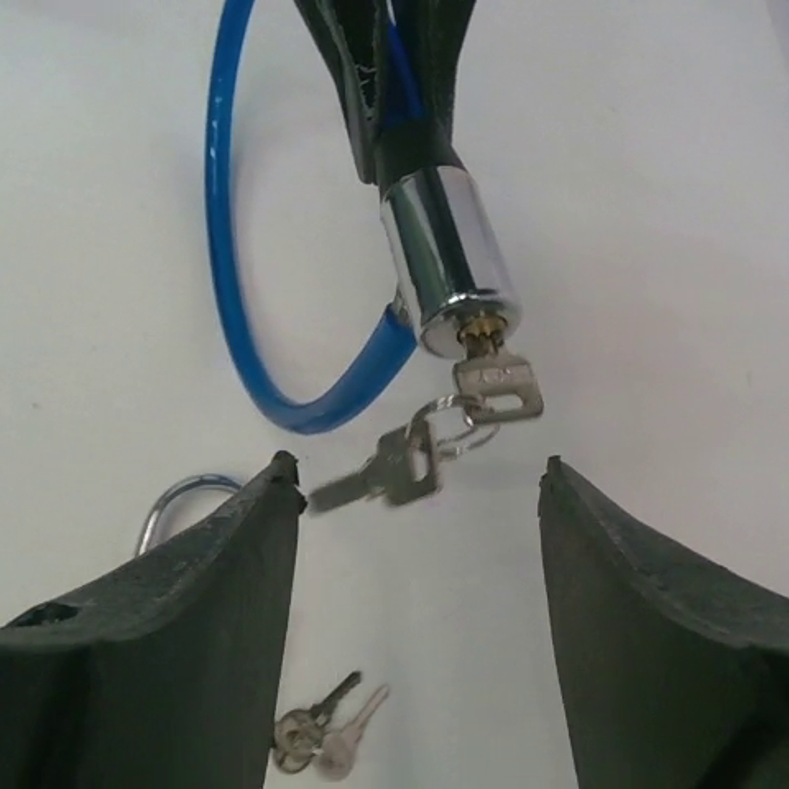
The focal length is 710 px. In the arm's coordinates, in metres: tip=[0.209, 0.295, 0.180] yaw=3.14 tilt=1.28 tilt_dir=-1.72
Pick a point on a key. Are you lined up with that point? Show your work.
Key: at (344, 738)
Going straight down, the gripper lands at: (241, 567)
Error right in the image ≈ 0.048 m
Error up in the image ≈ -0.068 m
Image right, in the arm's axes = (cos(yaw), sin(yaw)) = (cos(3.14), sin(3.14)) = (-1.000, 0.002)
Image up, in the arm's axes = (-sin(yaw), cos(yaw)) = (-0.002, -1.000)
Move = error right * image right + error up * image up = 0.048 * (-1.000, 0.002) + (-0.068) * (-0.002, -1.000) = (-0.048, 0.068) m
Target = tip + move = (0.209, 0.295) + (-0.048, 0.068) = (0.161, 0.363) m
Length of the move = sqrt((-0.048)^2 + 0.068^2) = 0.083 m
Lined up (within 0.02 m)? 0.083 >= 0.02, so no
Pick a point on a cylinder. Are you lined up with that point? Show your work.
Cylinder: at (456, 283)
Going straight down, the gripper lands at: (241, 567)
Error right in the image ≈ 0.001 m
Error up in the image ≈ 0.039 m
Image right, in the arm's axes = (cos(yaw), sin(yaw)) = (cos(3.14), sin(3.14)) = (-1.000, 0.002)
Image up, in the arm's axes = (-sin(yaw), cos(yaw)) = (-0.002, -1.000)
Move = error right * image right + error up * image up = 0.001 * (-1.000, 0.002) + 0.039 * (-0.002, -1.000) = (-0.001, -0.039) m
Target = tip + move = (0.209, 0.295) + (-0.001, -0.039) = (0.208, 0.256) m
Length of the move = sqrt((-0.001)^2 + (-0.039)^2) = 0.039 m
Lined up (within 0.02 m)? 0.039 >= 0.02, so no
